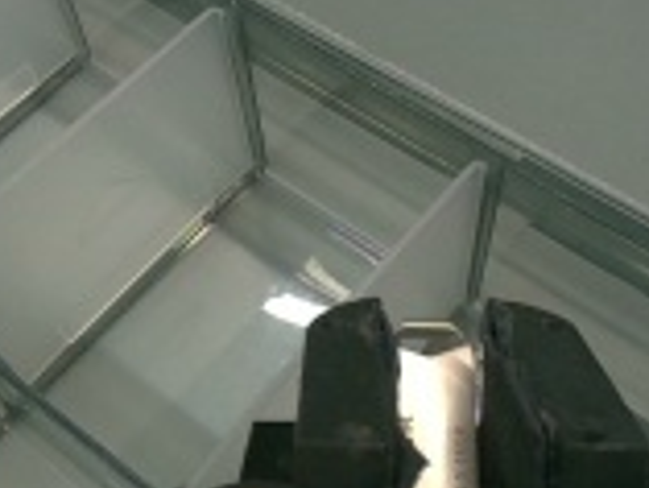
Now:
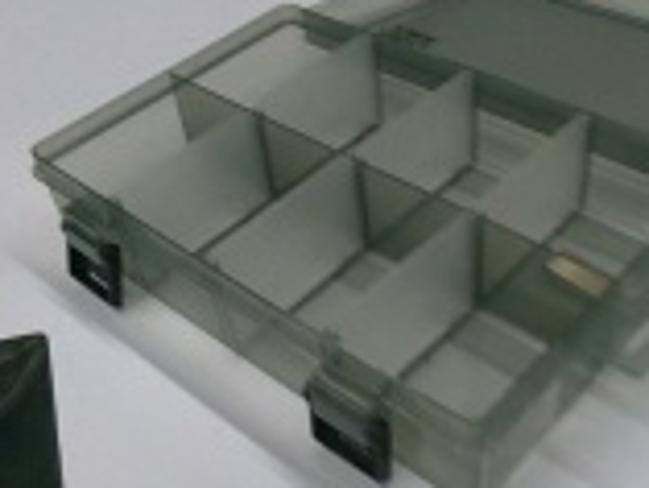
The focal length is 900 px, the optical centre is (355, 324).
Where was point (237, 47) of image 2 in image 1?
out of view
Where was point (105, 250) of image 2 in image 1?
out of view
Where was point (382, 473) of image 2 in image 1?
out of view
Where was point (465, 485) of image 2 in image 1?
out of view
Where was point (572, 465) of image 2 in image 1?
out of view
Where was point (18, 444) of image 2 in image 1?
on the gripper
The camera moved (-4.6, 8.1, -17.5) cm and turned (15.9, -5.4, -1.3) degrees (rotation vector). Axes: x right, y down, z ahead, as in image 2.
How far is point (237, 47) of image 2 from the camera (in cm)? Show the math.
In image 1: out of view, so can't triangulate
Estimated depth ≈ 35.8 cm
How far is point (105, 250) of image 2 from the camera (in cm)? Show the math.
In image 1: out of view, so can't triangulate
Estimated depth ≈ 29.3 cm
